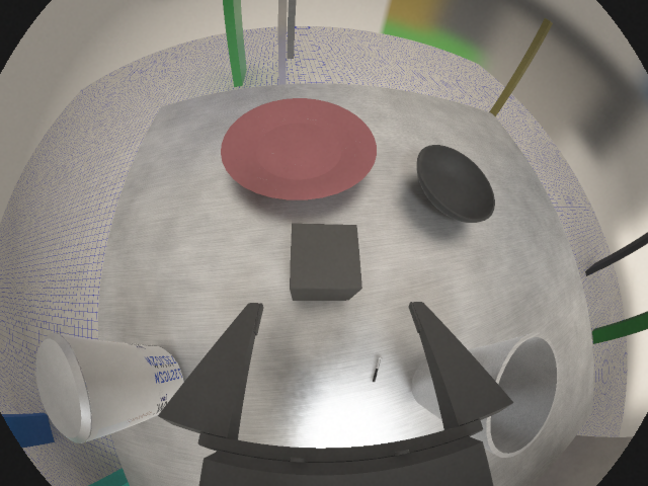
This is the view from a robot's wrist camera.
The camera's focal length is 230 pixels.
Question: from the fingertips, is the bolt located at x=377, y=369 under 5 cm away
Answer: nope

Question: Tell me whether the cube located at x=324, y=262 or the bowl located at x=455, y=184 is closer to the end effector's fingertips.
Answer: The cube is nearer.

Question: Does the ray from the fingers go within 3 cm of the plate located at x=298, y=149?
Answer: nope

